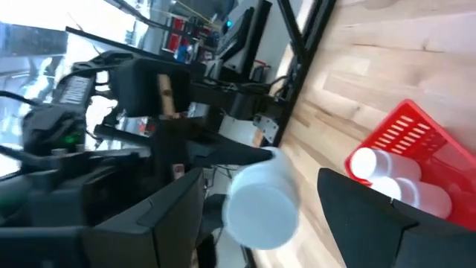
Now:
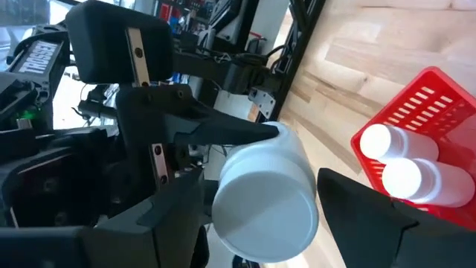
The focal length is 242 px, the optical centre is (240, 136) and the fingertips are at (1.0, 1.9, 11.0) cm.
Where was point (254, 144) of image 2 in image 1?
[256, 164]
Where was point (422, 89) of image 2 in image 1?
[402, 118]
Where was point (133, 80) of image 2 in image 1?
[162, 114]
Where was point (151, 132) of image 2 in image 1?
[176, 154]
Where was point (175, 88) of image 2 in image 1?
[194, 120]
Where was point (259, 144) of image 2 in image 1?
[259, 163]
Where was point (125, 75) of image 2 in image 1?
[156, 110]
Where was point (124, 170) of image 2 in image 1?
[152, 182]
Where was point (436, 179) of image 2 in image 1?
[415, 197]
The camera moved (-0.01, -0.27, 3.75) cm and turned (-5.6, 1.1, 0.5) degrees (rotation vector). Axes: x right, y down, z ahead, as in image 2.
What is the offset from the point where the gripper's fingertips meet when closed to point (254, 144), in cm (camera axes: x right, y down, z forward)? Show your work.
In image 1: (256, 164)
Lens distortion: small
With the camera's turn undone = (256, 164) rotated by (5.6, -1.1, -0.5) degrees = (251, 140)
Parallax in y = 140 - 144 = -4 px, too small to triangulate
Estimated depth ~ 10.5 cm
Right of the camera = (x - centre x) * depth / focal length = (254 - 240) * 10.5 / 242 = 0.6 cm
Down from the camera = (y - centre y) * depth / focal length = (144 - 136) * 10.5 / 242 = 0.3 cm
From the fingertips = (right, down, depth) - fingertips = (0.6, 0.3, 10.5) - (1.0, 1.9, 11.0) = (-0.4, -1.6, -0.5) cm
Between the fingers? maybe
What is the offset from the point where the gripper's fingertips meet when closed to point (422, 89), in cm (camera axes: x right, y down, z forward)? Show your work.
In image 1: (402, 118)
Lens distortion: small
With the camera's turn undone = (402, 118) rotated by (5.6, -1.1, -0.5) degrees = (397, 93)
Parallax in x = 397 - 422 = -25 px
Pixels from centre = 397 - 240 = 157 px
Depth = (focal length * move right - pixels from centre * move ahead) / parallax = (242 * (-0.01) - 157 * 3.75) / (-25) = (-2.42 - 588.75) / (-25) = -591.17 / (-25) = 23.6 cm
Right of the camera ~ 18.1 cm
Down from the camera ~ -4.6 cm
From the fingertips = (right, down, depth) - fingertips = (18.1, -4.6, 23.6) - (1.0, 1.9, 11.0) = (17.1, -6.5, 12.6) cm
Between the fingers? no
